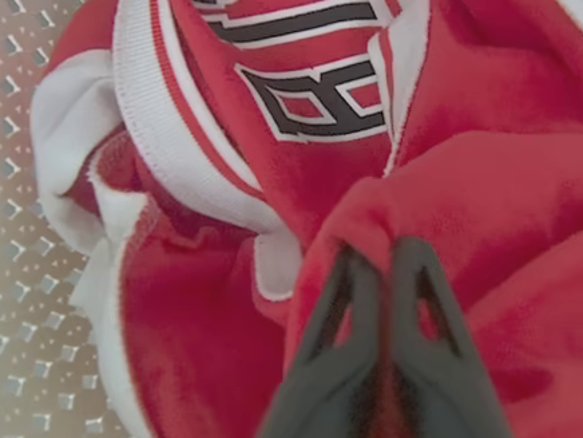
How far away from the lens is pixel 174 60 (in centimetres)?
17.8

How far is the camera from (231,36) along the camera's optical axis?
0.19m

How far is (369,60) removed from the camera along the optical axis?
176mm

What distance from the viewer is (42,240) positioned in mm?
208

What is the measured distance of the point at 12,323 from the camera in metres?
0.19

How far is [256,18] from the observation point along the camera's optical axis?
0.600ft

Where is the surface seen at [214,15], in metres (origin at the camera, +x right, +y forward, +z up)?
(-0.021, 0.187, 0.057)

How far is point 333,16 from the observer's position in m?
0.18

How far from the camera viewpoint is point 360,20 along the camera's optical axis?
0.18m

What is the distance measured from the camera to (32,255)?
0.669ft

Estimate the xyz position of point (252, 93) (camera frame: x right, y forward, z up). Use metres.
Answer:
(-0.010, 0.187, 0.036)
